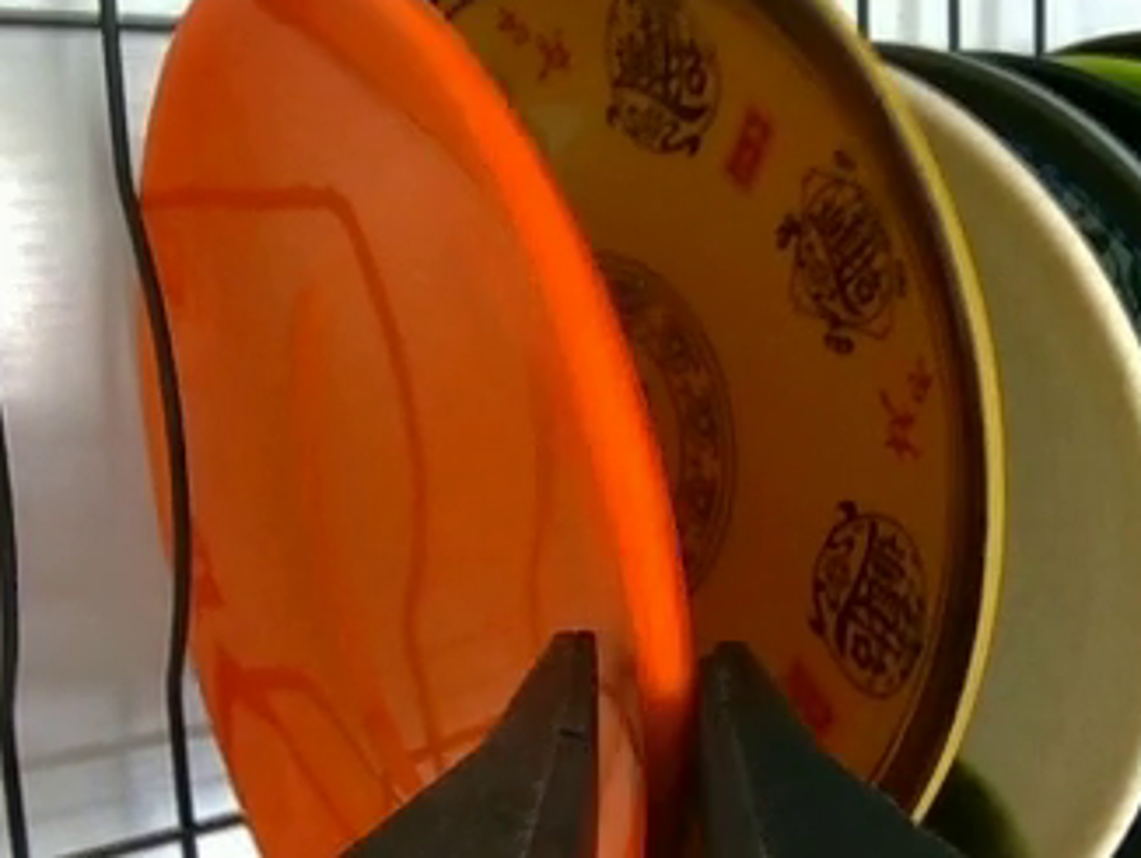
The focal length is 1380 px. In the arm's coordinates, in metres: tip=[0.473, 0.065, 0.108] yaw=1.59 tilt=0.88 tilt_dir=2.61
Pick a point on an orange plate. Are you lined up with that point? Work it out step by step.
Orange plate: at (425, 481)
Spot straight below the gripper: (287, 502)
Gap right in the image ≈ -0.010 m, ignoring height (the point only appears right of the landing spot because of the viewpoint)
Gap up in the image ≈ 0.016 m
Image right, in the arm's axes = (cos(yaw), sin(yaw)) = (cos(1.59), sin(1.59)) = (-0.019, 1.000)
Image up, in the arm's axes = (-sin(yaw), cos(yaw)) = (-1.000, -0.019)
Move = gap right * image right + gap up * image up = -0.010 * (-0.019, 1.000) + 0.016 * (-1.000, -0.019) = (-0.016, -0.010) m
Target = tip + move = (0.473, 0.065) + (-0.016, -0.010) = (0.457, 0.055) m
Distance to move = sqrt((-0.016)^2 + (-0.010)^2) = 0.019 m
Lined up (within 0.02 m)? 0.019 < 0.02, so yes
